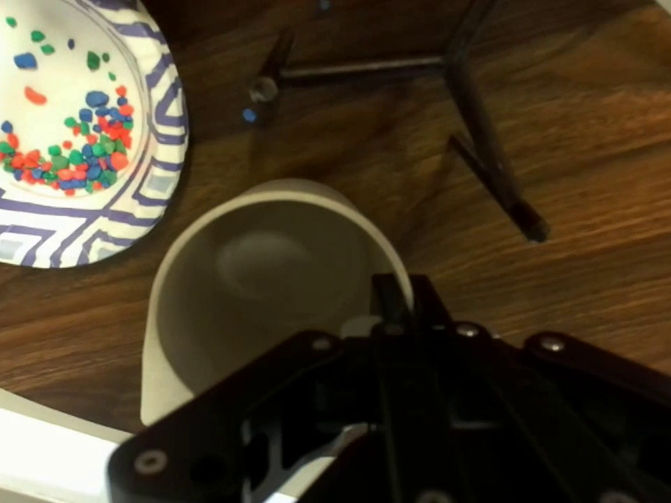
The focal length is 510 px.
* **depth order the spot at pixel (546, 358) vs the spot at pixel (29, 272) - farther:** spot at pixel (29, 272)
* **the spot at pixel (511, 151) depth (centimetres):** 27.0
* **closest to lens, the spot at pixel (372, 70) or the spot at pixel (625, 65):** spot at pixel (372, 70)
